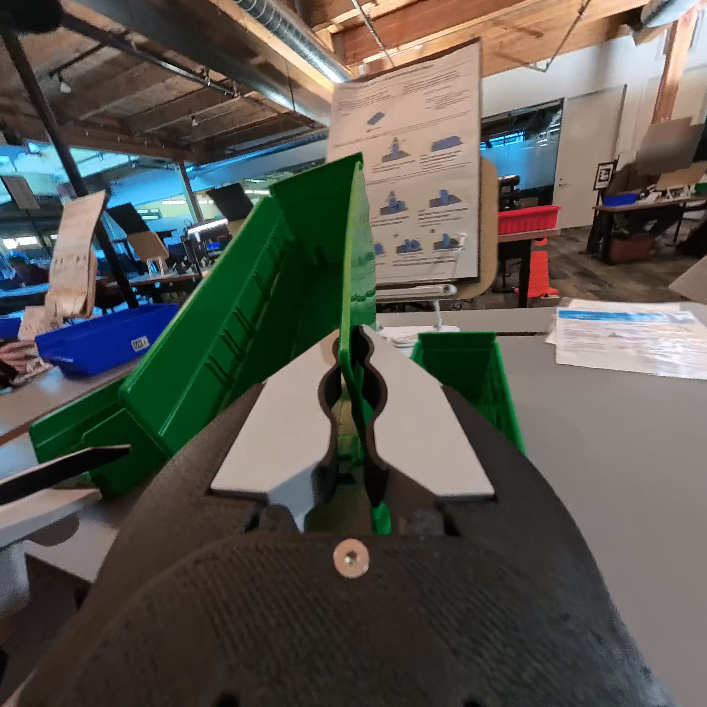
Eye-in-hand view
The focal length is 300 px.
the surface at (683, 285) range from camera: 200 centimetres.
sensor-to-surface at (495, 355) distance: 36 centimetres.
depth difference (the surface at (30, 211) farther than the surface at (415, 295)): 395 centimetres.
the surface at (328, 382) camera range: 10 centimetres.
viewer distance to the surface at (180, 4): 243 centimetres.
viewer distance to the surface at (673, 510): 26 centimetres.
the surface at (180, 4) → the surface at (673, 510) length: 406 centimetres.
